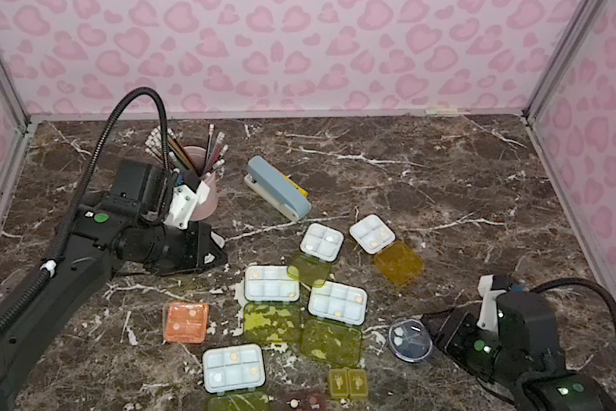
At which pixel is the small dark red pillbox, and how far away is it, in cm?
(305, 402), 84.6 cm
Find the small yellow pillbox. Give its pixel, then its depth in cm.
(343, 381), 83.9 cm
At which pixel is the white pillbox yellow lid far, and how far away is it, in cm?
(400, 264), 99.2 cm
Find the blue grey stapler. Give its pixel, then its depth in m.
(267, 180), 1.052 m
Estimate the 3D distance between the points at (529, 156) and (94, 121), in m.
0.968
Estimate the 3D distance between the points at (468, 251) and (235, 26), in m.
0.633
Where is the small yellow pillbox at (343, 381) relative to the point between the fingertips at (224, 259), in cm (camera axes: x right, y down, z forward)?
18.5, 19.5, 2.6
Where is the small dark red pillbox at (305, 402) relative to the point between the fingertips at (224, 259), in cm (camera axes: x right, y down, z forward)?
12.6, 23.0, 3.3
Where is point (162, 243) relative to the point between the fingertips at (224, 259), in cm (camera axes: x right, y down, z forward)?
-7.5, -4.3, -11.5
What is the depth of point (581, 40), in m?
1.077
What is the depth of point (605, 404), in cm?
58.1
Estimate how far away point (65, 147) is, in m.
1.186
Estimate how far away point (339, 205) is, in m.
1.078
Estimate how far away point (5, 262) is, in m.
1.003
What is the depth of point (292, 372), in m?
0.867
